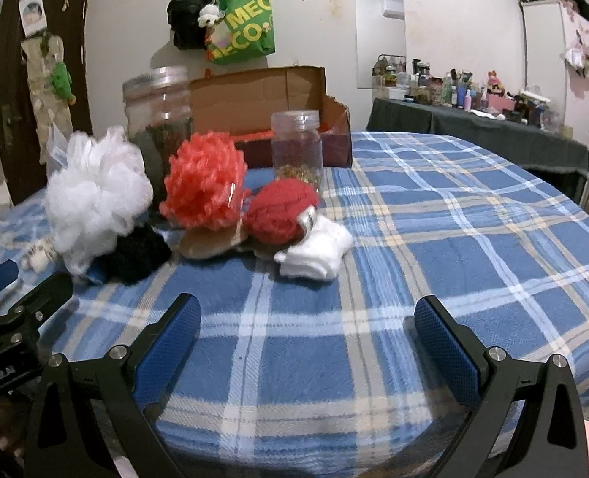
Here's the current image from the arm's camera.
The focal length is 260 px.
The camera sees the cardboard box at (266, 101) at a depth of 47.9 cm.
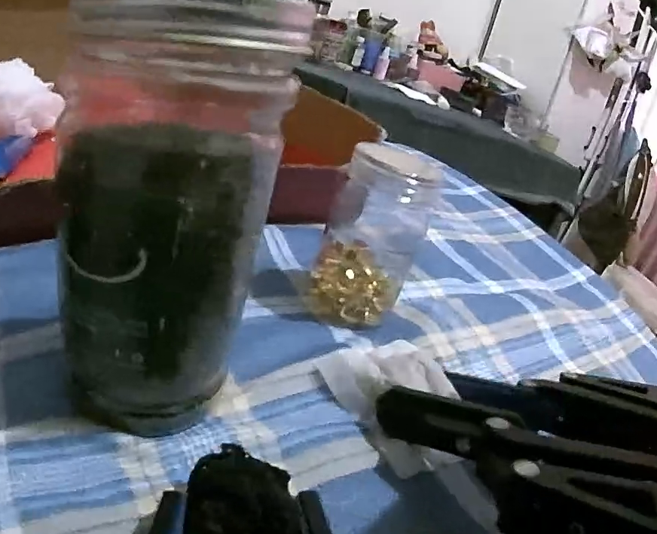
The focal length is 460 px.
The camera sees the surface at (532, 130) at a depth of 144.5 cm.
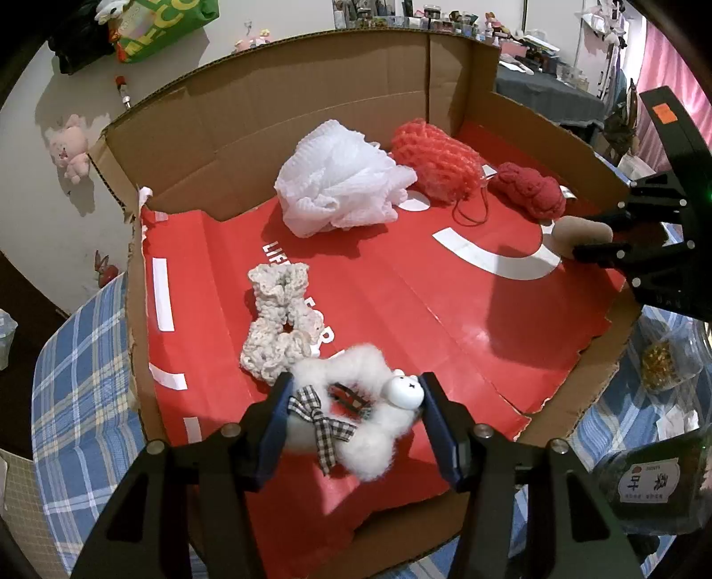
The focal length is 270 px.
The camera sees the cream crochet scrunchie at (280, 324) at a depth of 13.9 cm.
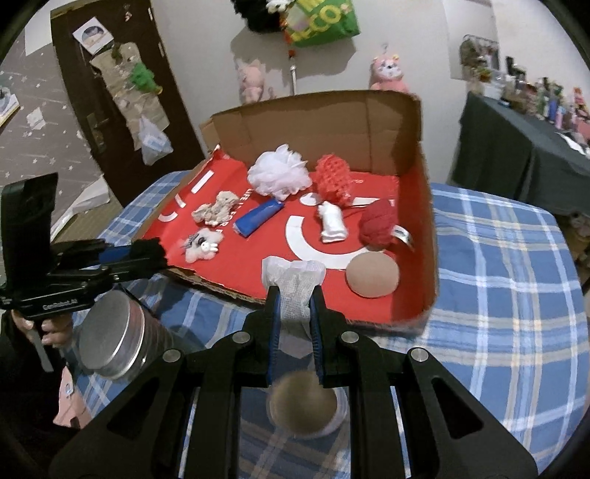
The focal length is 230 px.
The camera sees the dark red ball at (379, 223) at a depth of 22.8 cm.
